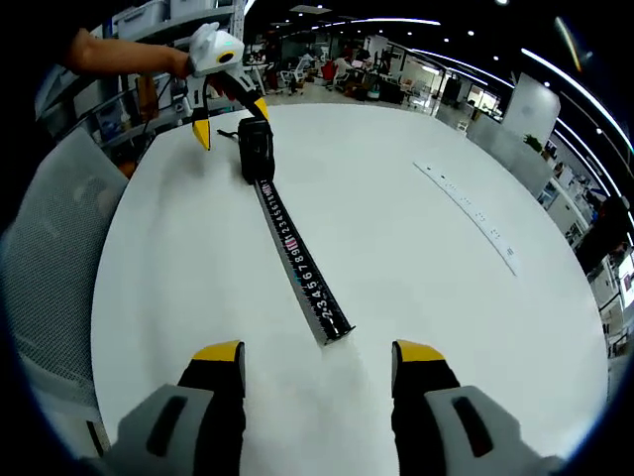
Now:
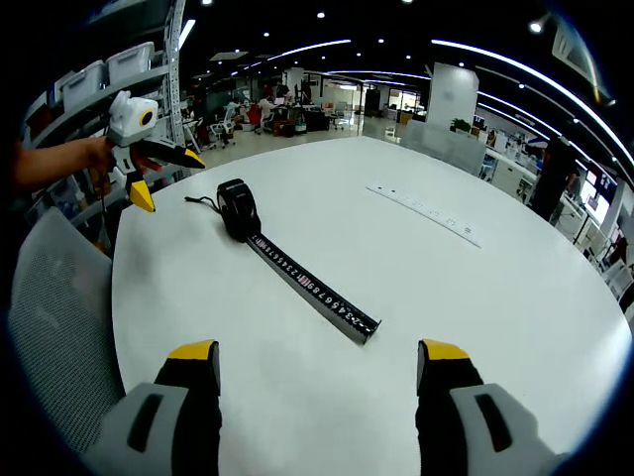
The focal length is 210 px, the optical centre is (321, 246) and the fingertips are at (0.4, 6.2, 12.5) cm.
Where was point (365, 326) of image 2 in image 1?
[335, 325]
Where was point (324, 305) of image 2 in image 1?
[299, 281]
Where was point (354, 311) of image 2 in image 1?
[329, 301]
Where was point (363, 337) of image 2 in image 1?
[325, 338]
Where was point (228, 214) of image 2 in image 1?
[244, 152]
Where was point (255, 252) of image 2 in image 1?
[257, 198]
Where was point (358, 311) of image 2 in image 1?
[334, 303]
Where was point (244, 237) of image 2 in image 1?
[253, 179]
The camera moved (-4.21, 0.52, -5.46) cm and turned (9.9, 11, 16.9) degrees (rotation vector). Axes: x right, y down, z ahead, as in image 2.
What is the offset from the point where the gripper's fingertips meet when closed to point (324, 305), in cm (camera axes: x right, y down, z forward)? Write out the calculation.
In image 1: (299, 281)
Lens distortion: small
With the camera's turn undone = (299, 281) rotated by (-9.9, -11, -16.9) degrees = (273, 333)
Shift in x = 273 − 324 = -51 px
Pixels from centre = 273 − 321 = -48 px
Depth = (focal length × move right − pixels from centre × move ahead) / shift = (210 × (-4.21) − (-48) × (-5.46)) / (-51) = (-884.1 − 262.08) / (-51) = -1146.18 / (-51) = 22.5 cm
Right of the camera ≈ 0.3 cm
Down from the camera ≈ 6.6 cm
From the fingertips = (right, down, depth) − fingertips = (0.3, 6.6, 22.5) − (0.4, 6.2, 12.5) = (-0.1, 0.4, 10.0) cm
Between the fingers? no
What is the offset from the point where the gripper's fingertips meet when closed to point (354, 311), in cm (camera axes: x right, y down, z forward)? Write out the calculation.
In image 1: (329, 301)
Lens distortion: small
With the camera's turn undone = (329, 301) rotated by (-9.9, -11, -16.9) degrees = (311, 343)
Shift in x = 311 − 354 = -43 px
Pixels from centre = 311 − 321 = -10 px
Depth = (focal length × move right − pixels from centre × move ahead) / shift = (210 × (-4.21) − (-10) × (-5.46)) / (-43) = (-884.1 − 54.6) / (-43) = -938.7 / (-43) = 21.8 cm
Right of the camera ≈ 3.6 cm
Down from the camera ≈ 7.1 cm
From the fingertips = (right, down, depth) − fingertips = (3.6, 7.1, 21.8) − (0.4, 6.2, 12.5) = (3.2, 0.9, 9.3) cm
Between the fingers? no
